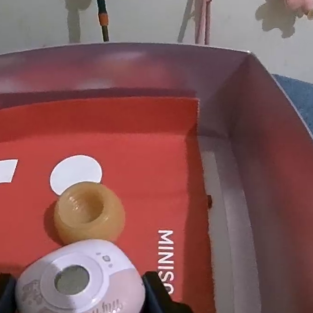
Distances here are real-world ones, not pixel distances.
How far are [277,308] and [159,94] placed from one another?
136 millimetres

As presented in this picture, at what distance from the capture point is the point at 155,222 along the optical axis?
0.479 ft

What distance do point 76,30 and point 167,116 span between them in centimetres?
108.5

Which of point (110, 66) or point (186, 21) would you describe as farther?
point (186, 21)

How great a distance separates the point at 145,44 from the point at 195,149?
0.072 meters

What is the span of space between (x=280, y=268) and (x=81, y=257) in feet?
0.284

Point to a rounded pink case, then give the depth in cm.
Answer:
(81, 303), 8.7 cm

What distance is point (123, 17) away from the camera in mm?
1045

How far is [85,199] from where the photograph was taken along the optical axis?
0.446 feet

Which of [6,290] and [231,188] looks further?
[231,188]

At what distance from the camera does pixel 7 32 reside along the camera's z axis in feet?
3.484

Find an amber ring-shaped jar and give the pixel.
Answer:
(90, 216)

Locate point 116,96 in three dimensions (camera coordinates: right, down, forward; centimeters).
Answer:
(-2.4, -3.9, 17.9)

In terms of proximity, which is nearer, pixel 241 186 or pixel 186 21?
pixel 241 186

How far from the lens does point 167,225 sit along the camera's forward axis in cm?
14.5

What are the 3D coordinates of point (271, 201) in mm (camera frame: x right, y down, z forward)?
(57, 19, 130)

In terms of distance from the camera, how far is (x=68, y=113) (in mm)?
180

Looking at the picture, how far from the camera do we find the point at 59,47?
0.155m

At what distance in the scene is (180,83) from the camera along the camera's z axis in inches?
6.86
